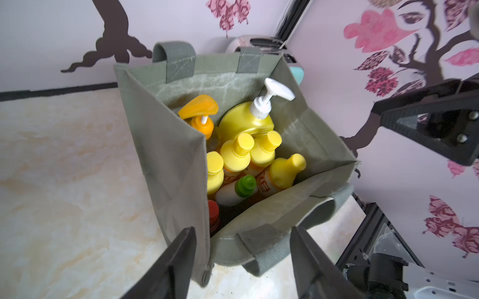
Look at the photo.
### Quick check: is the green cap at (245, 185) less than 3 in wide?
yes

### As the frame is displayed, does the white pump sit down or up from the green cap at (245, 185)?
up

